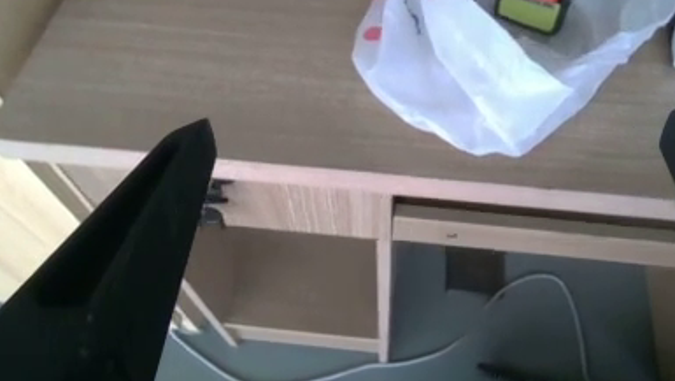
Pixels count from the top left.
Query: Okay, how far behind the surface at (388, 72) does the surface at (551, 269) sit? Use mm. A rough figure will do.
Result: 694
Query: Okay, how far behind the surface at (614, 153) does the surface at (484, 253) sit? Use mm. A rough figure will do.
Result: 704
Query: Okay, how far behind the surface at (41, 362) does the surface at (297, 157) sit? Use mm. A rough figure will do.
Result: 354
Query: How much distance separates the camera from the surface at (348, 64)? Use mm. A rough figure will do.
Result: 478
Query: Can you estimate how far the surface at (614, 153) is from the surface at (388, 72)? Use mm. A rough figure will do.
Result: 180
